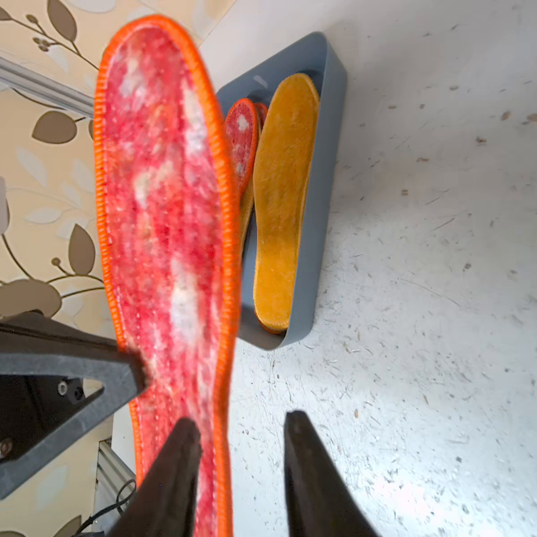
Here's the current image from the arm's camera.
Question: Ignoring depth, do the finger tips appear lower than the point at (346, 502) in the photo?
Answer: no

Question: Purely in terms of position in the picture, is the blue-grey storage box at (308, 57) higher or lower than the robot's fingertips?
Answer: higher

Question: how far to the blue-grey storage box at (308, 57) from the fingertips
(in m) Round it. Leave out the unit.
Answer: 0.32

